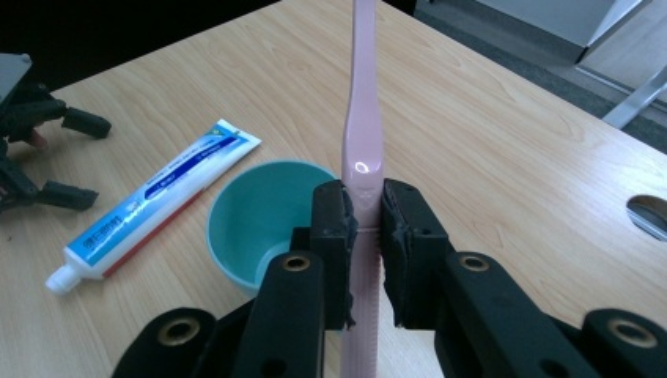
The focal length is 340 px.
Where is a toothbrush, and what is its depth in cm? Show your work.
Pixel: (362, 140)
Edge pixels: (346, 188), (381, 189)
Size in the image = sqrt((381 - 346)**2 + (189 - 188)**2) = 35 px
Actual size ~ 1.0 cm
Depth = focal length * actual size / size in the image = 340 * 1.0 / 35 = 9.7 cm
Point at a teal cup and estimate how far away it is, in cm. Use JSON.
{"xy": [263, 205], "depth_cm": 24.9}
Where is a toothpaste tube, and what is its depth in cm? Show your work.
Pixel: (114, 238)
Edge pixels: (135, 191), (163, 225)
Size in the image = sqrt((163 - 135)**2 + (225 - 191)**2) = 44 px
Actual size ~ 3.7 cm
Depth = focal length * actual size / size in the image = 340 * 3.7 / 44 = 28.6 cm
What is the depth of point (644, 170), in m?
0.337
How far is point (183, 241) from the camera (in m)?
0.302
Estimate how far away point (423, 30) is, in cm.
48.4
